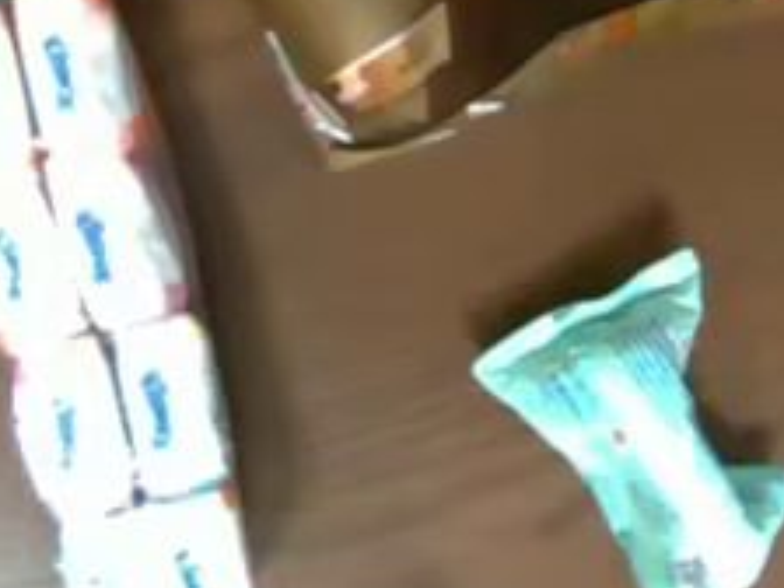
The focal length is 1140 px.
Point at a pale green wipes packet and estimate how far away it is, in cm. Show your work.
Position in the image: (586, 372)
Edges: (579, 307), (758, 578)
Span in pixels = sqrt((758 - 579)^2 + (578 - 307)^2) = 325 px
Actual span: about 11.1 cm
Depth = focal length * actual span / span in pixels = 1140 * 11.1 / 325 = 38.9 cm
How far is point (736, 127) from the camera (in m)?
0.44
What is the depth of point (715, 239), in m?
0.44
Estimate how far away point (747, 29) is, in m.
0.45
